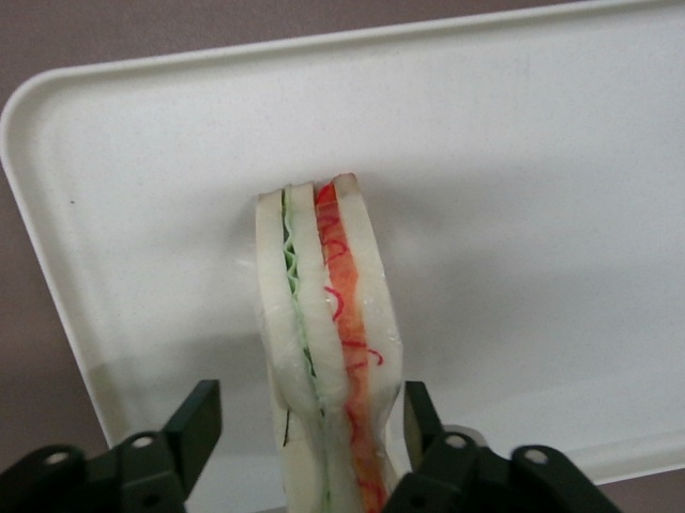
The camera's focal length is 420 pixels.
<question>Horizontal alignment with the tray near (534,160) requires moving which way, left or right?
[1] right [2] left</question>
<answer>[1] right</answer>
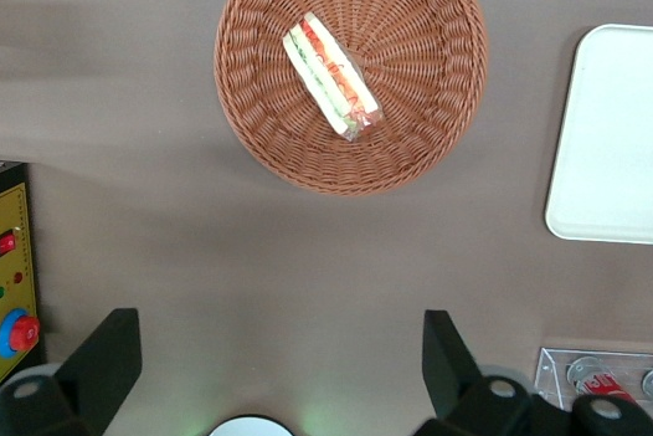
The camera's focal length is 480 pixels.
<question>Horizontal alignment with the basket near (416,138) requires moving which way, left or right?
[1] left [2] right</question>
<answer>[2] right</answer>
